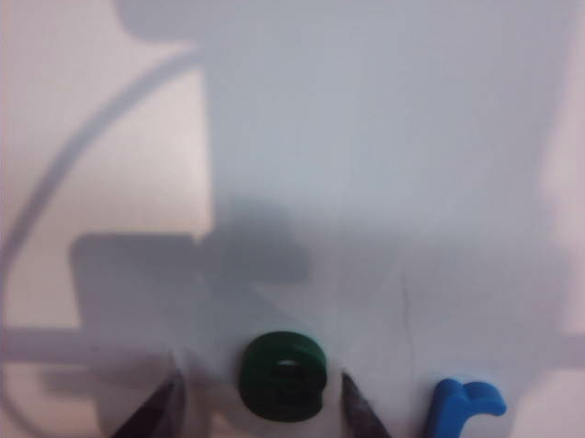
**From the camera's point of view, is the spot at pixel column 44, row 318 more than 20 cm away?**
No.

**Estimate depth: the spot at pixel column 273, row 416. Round it.**
11 cm.

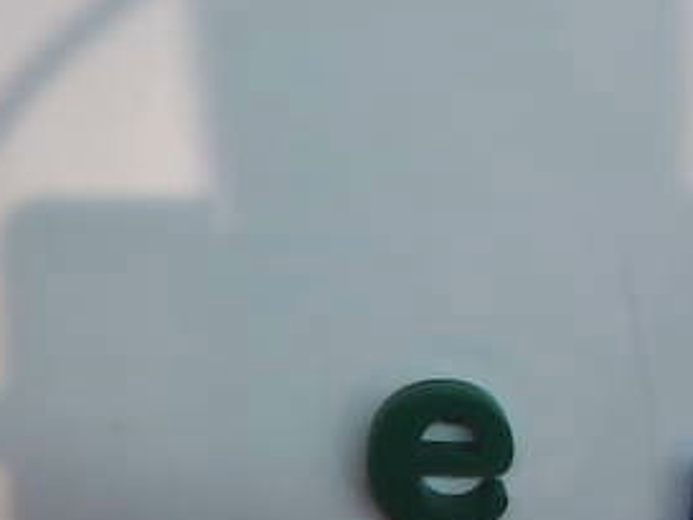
**From the camera's point of view, is the spot at pixel column 153, row 470 more than 12 cm away?**
Yes.

**Estimate depth: the spot at pixel column 630, row 292. Round it.**
17 cm.

